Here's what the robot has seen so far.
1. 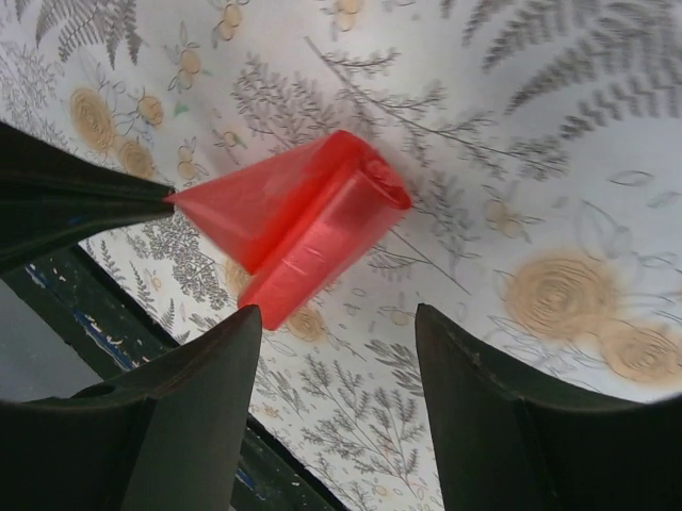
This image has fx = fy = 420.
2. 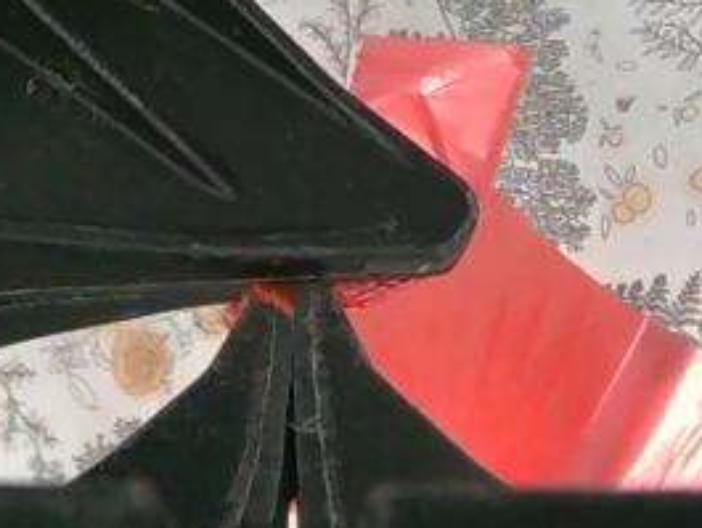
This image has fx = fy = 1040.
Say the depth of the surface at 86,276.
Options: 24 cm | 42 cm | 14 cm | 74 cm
14 cm
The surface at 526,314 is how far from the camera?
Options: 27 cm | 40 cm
40 cm
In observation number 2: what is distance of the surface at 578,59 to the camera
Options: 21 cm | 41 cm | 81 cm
41 cm
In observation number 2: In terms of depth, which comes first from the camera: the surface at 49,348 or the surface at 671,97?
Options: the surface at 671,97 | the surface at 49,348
the surface at 671,97
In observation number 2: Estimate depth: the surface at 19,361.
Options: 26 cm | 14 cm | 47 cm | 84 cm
47 cm
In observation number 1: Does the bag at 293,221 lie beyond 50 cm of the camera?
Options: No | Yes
No
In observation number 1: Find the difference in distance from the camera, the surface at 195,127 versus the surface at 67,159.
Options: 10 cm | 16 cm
10 cm
